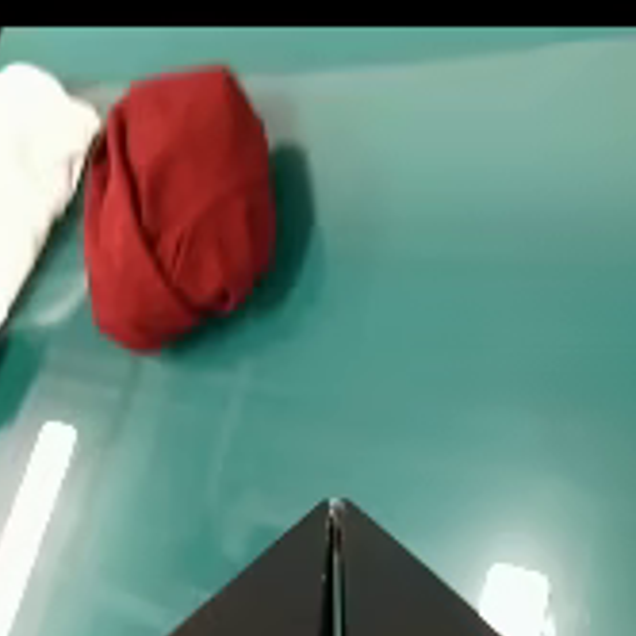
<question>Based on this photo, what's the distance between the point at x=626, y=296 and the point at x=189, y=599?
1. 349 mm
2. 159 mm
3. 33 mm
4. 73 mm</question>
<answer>1</answer>
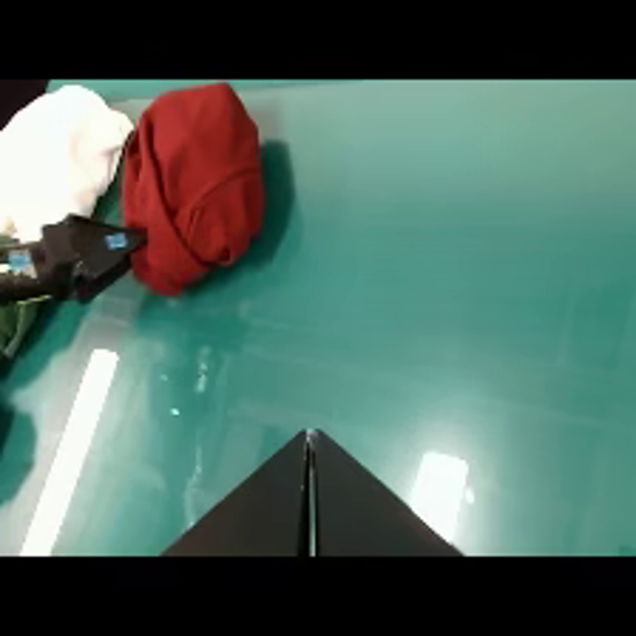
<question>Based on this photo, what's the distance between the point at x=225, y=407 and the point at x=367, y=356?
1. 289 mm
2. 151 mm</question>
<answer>2</answer>
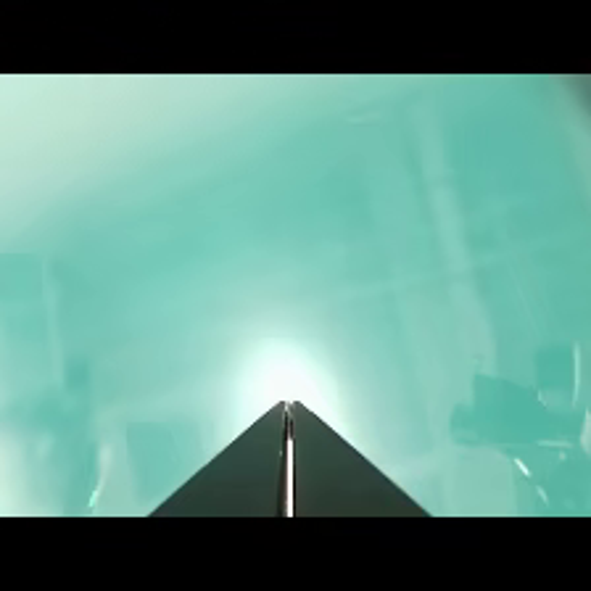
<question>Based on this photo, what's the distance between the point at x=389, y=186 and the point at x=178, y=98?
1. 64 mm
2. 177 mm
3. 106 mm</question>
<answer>2</answer>
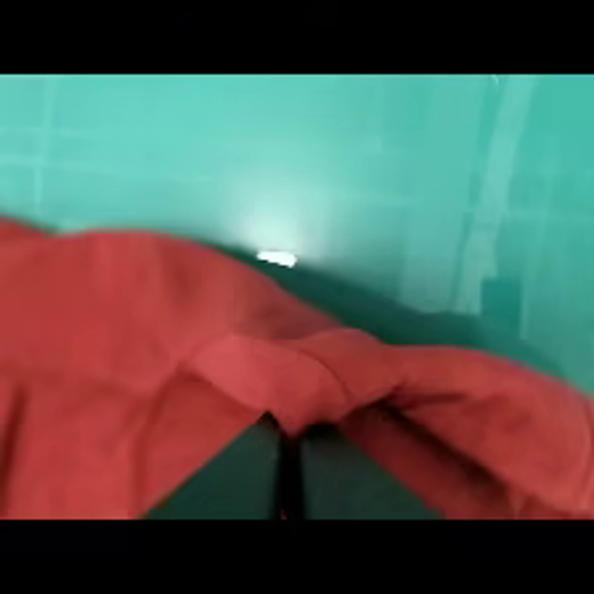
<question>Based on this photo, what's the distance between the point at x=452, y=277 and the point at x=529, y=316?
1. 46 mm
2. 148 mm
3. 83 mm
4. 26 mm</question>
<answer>1</answer>
